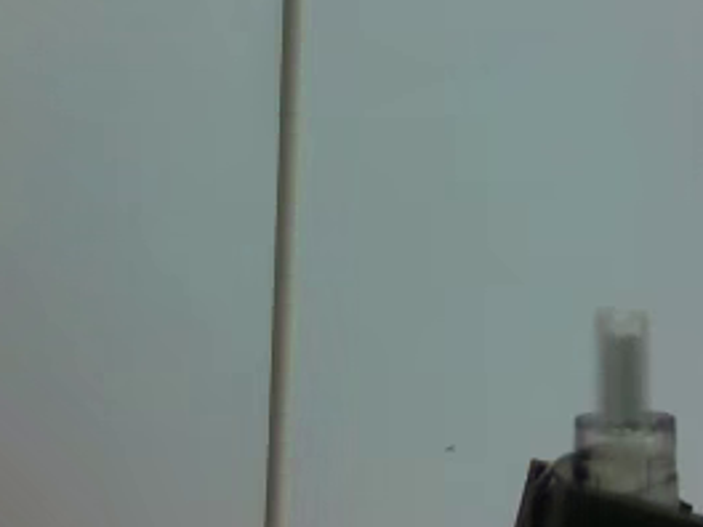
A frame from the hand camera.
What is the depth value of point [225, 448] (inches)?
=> It's roughly 18.1 inches from the lens.
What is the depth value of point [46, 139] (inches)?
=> It's roughly 16.4 inches from the lens.
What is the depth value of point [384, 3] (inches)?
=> It's roughly 19.6 inches from the lens.
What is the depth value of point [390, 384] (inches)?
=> It's roughly 19.8 inches from the lens.
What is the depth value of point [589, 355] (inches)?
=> It's roughly 22.5 inches from the lens.
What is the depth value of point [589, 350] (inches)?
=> It's roughly 22.5 inches from the lens.
